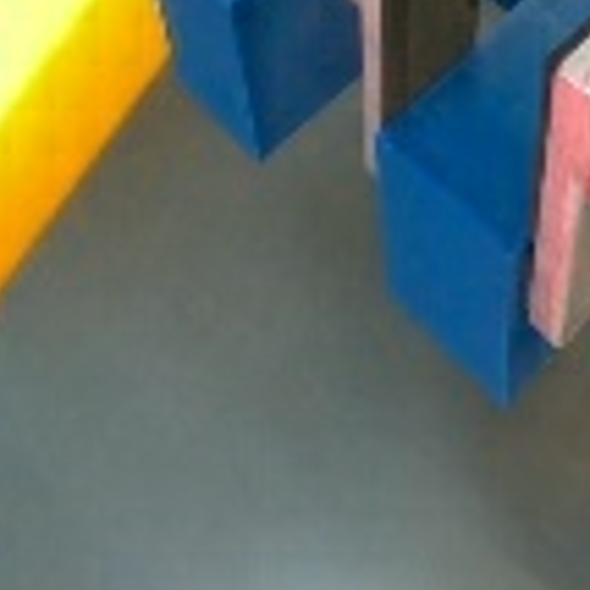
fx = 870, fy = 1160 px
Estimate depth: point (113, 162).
About 28.9 centimetres
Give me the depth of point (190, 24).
About 19.8 centimetres
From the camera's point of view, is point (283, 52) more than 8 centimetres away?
Yes
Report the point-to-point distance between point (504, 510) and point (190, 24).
About 11.9 centimetres
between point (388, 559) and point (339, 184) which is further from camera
Point (339, 184)
